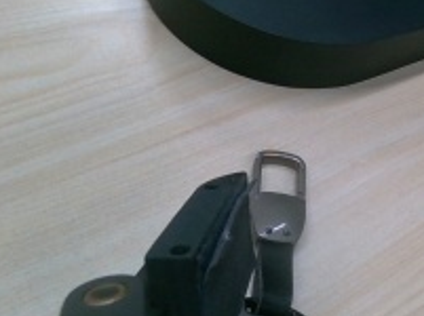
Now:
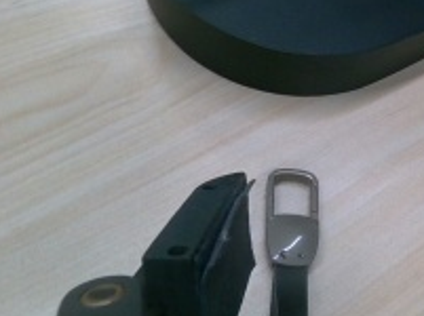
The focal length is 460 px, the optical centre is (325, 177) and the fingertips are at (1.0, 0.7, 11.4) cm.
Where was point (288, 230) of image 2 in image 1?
[274, 207]
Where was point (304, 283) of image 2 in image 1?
[289, 260]
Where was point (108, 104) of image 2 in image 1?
[94, 78]
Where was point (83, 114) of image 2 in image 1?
[67, 85]
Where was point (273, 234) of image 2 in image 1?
[259, 211]
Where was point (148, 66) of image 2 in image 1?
[138, 46]
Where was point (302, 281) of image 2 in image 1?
[287, 257]
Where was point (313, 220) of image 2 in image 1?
[299, 200]
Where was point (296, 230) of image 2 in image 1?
[282, 208]
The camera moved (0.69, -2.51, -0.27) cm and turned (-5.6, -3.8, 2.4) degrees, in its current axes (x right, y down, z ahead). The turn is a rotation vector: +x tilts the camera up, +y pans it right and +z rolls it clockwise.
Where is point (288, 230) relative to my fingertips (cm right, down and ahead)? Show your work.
Match in image 1: (274, 207)
Lens distortion: small
Without the rotation = (274, 207) rotated by (5.6, 3.8, -2.4) degrees = (305, 163)
Shift in y = 163 - 230 = -67 px
Pixels from centre = 163 - 177 = -14 px
Depth = (focal length * move down - pixels from centre * move ahead) / shift = (460 * (-2.51) - (-14) * (-0.27)) / (-67) = (-1154.6 - 3.78) / (-67) = -1158.38 / (-67) = 17.3 cm
Right of the camera = (x - centre x) * depth / focal length = (288 - 325) * 17.3 / 460 = -1.4 cm
Down from the camera = (y - centre y) * depth / focal length = (230 - 177) * 17.3 / 460 = 2.0 cm
From the fingertips = (right, down, depth) - fingertips = (-1.4, 2.0, 17.3) - (1.0, 0.7, 11.4) = (-2.4, 1.3, 5.9) cm
Between the fingers? no
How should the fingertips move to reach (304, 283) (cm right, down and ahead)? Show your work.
Match in image 1: (289, 260)
Lens distortion: small
Without the rotation = (289, 260) rotated by (5.6, 3.8, -2.4) degrees = (322, 215)
Shift in y = 215 - 283 = -68 px
Pixels from centre = 215 - 177 = 38 px
Depth = (focal length * move down - pixels from centre * move ahead) / shift = (460 * (-2.51) - 38 * (-0.27)) / (-68) = (-1154.6 - (-10.26)) / (-68) = -1144.34 / (-68) = 16.8 cm
Right of the camera = (x - centre x) * depth / focal length = (304 - 325) * 16.8 / 460 = -0.8 cm
Down from the camera = (y - centre y) * depth / focal length = (283 - 177) * 16.8 / 460 = 3.9 cm
From the fingertips = (right, down, depth) - fingertips = (-0.8, 3.9, 16.8) - (1.0, 0.7, 11.4) = (-1.8, 3.2, 5.4) cm
Between the fingers? no
